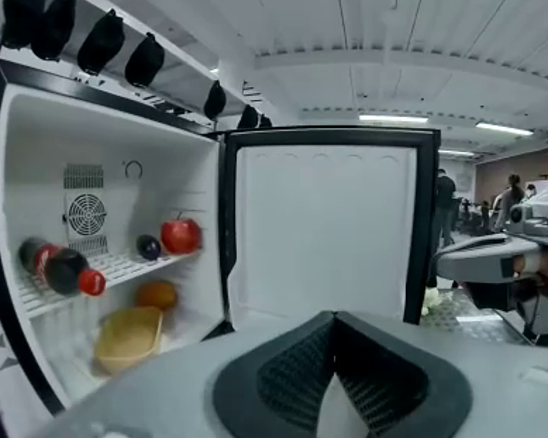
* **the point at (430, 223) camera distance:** 1.0 feet
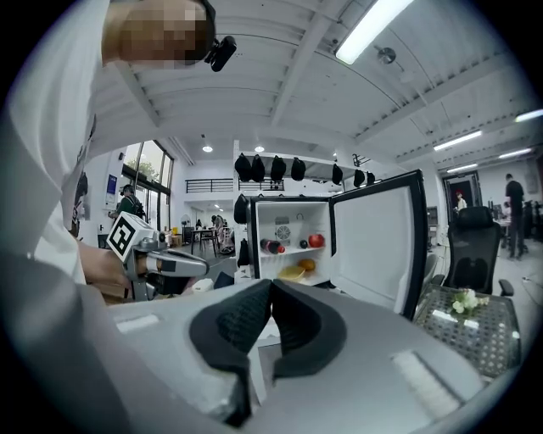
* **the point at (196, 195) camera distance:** 17.6 feet
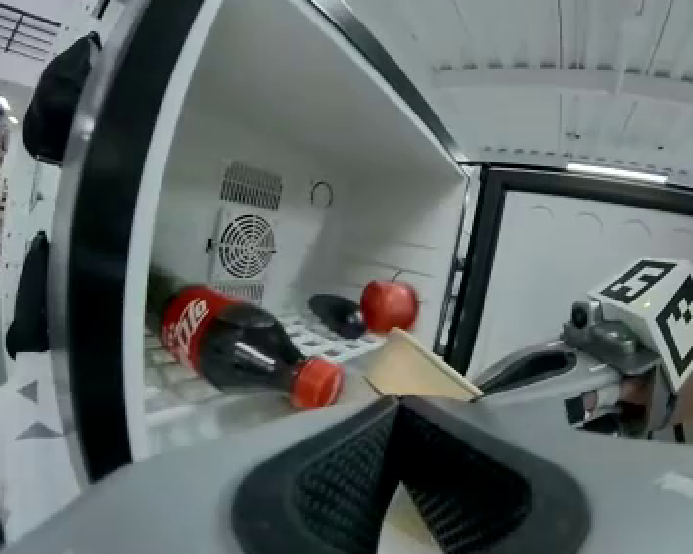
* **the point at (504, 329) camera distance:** 1.1 feet
